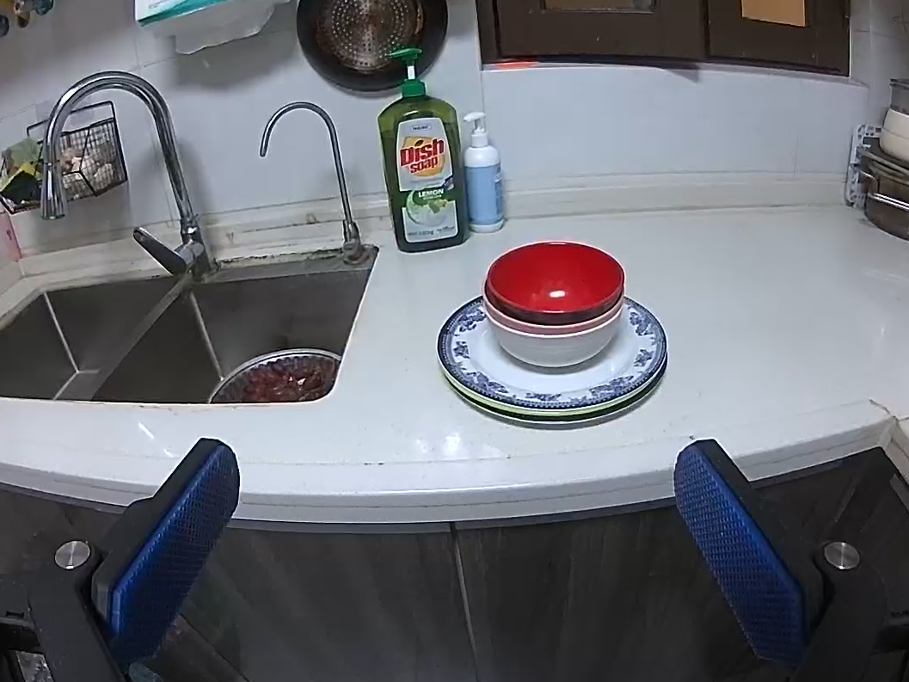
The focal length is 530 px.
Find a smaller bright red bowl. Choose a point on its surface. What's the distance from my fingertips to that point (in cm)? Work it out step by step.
Where the fingertips would meet: pixel (455, 428), depth ≈ 13.1 cm
Smaller bright red bowl: pixel (555, 280), depth ≈ 48.0 cm
Forward = object depth - fingertip depth = 48.0 - 13.1 = 34.9 cm
Right of the fingertips ≈ 9.1 cm
Down from the fingertips ≈ -4.4 cm
Straight-line distance = √(forward² + right² + down²) = √(34.9² + 9.1² + (-4.4)²) = 36.3 cm
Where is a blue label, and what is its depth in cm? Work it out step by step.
Location: (484, 180)
Opposite edges: (482, 167), (486, 223)
Apparent size = √((486 - 482)² + (223 - 167)²) = 56 px
Real size ≈ 8.6 cm
Depth = focal length · real size / apparent size = 530 · 8.6 / 56 = 81.4 cm
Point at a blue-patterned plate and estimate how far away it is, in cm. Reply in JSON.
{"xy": [474, 362], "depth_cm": 47.0}
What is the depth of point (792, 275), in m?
0.59
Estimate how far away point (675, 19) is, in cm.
67.3
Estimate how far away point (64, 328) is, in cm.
87.2
